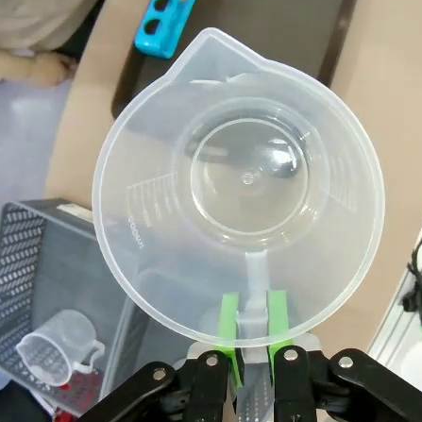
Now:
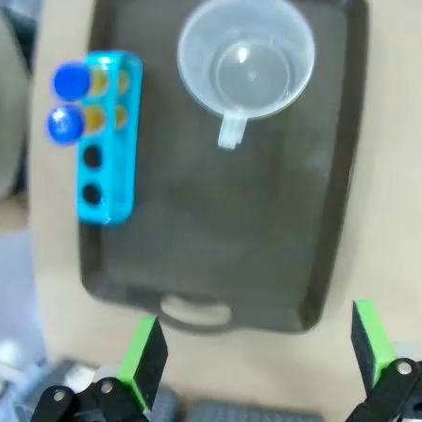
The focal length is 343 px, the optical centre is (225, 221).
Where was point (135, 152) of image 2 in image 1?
[187, 18]
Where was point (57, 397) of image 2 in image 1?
on the gripper
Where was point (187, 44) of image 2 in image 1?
out of view
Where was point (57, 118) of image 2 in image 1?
out of view
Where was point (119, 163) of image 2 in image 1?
[177, 15]
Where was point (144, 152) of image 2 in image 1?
[193, 22]
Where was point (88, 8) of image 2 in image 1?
out of view
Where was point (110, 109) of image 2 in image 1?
out of view
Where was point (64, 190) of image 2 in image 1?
[119, 41]
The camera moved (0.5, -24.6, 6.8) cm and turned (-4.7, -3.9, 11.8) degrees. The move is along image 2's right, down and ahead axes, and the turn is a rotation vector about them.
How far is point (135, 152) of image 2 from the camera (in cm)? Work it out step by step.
Match in image 1: (187, 18)
Lens distortion: too large to triangulate
Estimated depth ≈ 35.5 cm
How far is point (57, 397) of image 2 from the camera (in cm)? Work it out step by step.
Match in image 1: it moves with the camera, so can't triangulate
Estimated depth ≈ 9.1 cm
